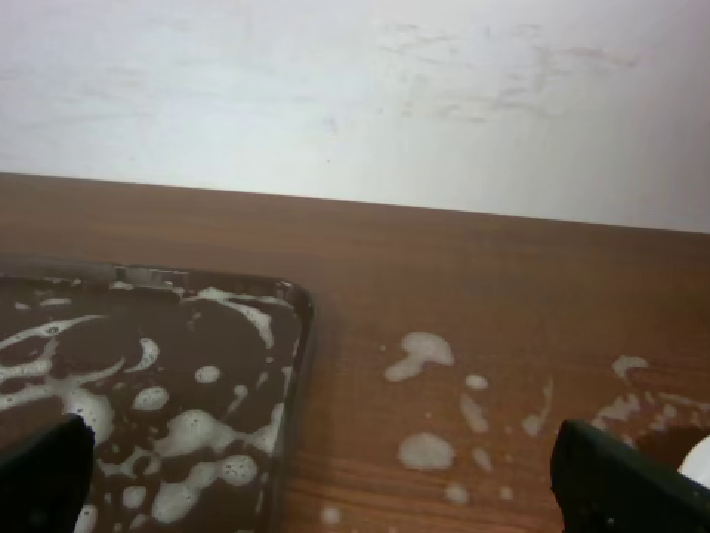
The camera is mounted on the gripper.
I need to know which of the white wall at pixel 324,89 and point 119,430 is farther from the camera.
The white wall at pixel 324,89.
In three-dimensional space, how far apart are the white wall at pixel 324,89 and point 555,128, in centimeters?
Approx. 27.0 cm.
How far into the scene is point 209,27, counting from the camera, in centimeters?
Approx. 53.7 cm.
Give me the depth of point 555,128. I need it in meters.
Approx. 0.568 m.
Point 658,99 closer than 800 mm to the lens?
Yes.
